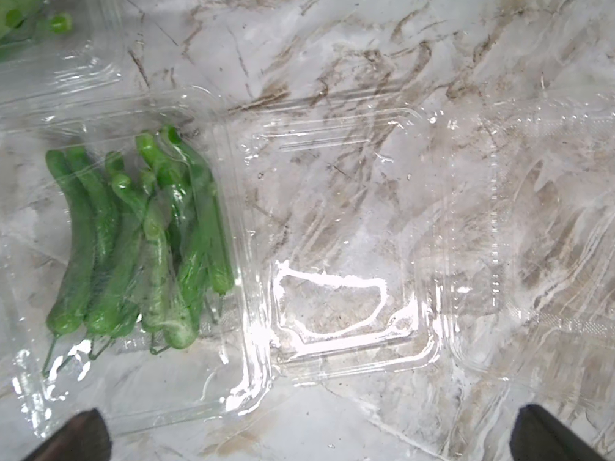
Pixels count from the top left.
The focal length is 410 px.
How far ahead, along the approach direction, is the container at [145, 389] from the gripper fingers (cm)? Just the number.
14.0
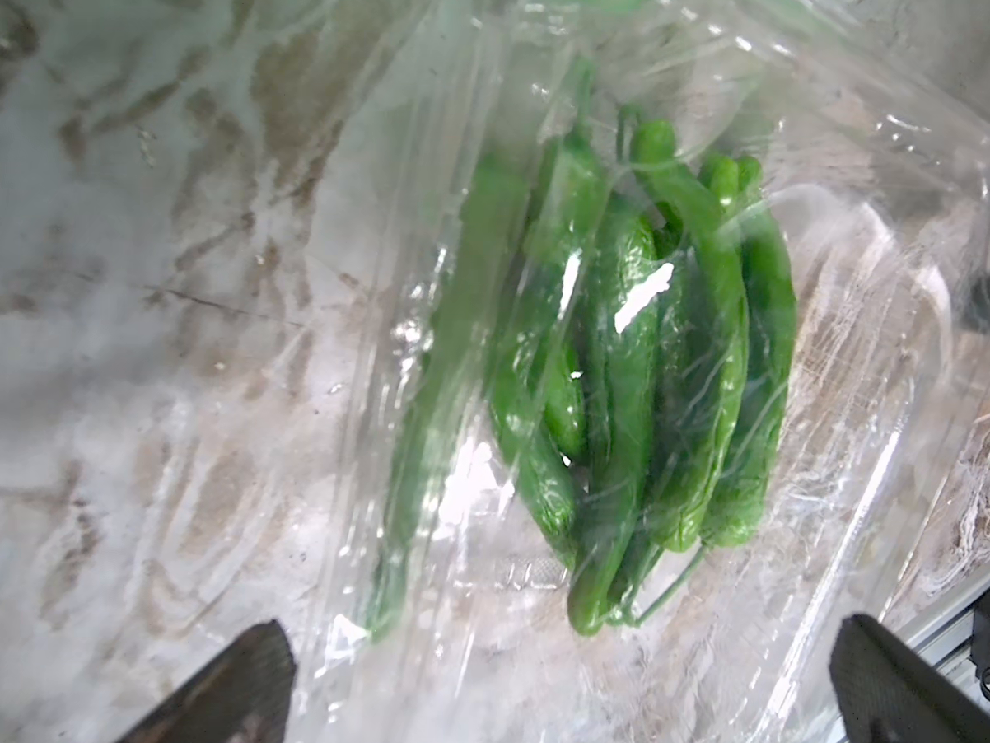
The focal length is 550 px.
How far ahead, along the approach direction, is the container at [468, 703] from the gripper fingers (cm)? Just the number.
5.1
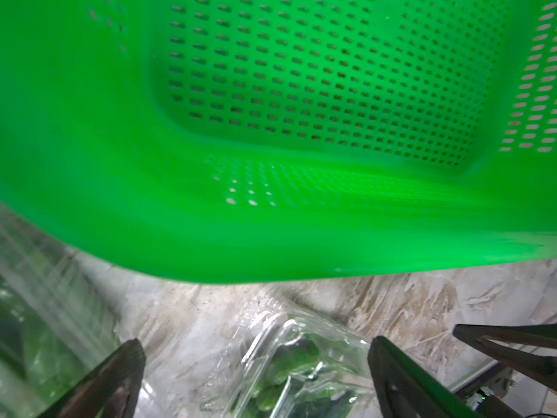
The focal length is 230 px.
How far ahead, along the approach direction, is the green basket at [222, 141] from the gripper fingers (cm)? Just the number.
8.4
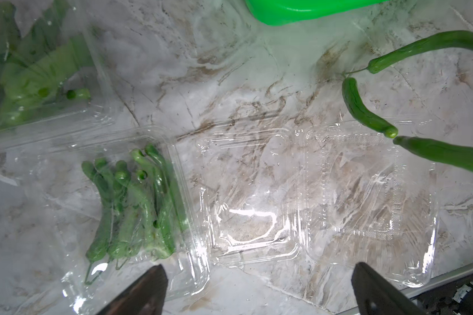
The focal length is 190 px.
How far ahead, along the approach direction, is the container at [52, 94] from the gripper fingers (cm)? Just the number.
11.8
